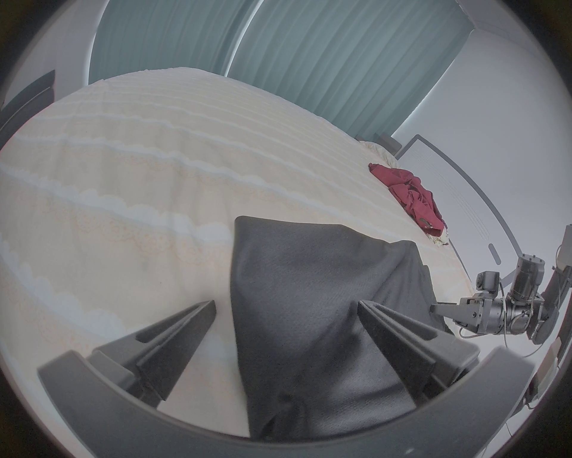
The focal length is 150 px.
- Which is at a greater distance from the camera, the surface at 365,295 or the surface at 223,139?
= surface at 223,139
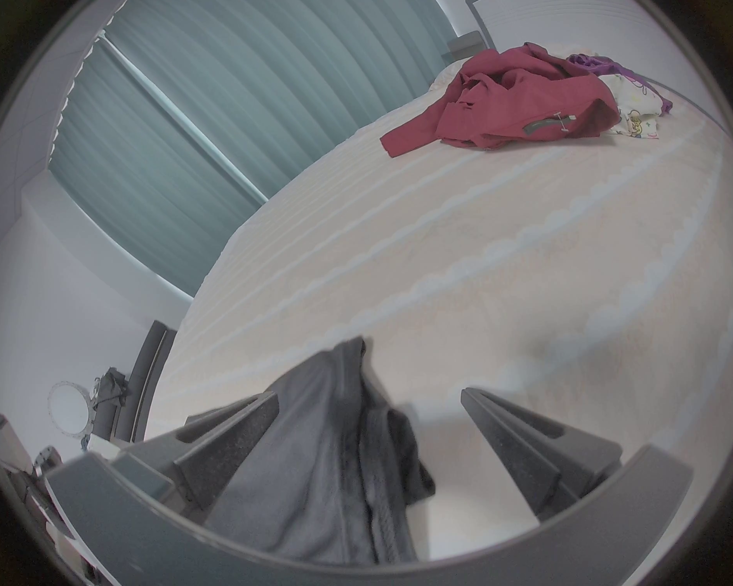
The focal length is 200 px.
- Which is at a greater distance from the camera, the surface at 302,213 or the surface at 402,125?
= surface at 302,213
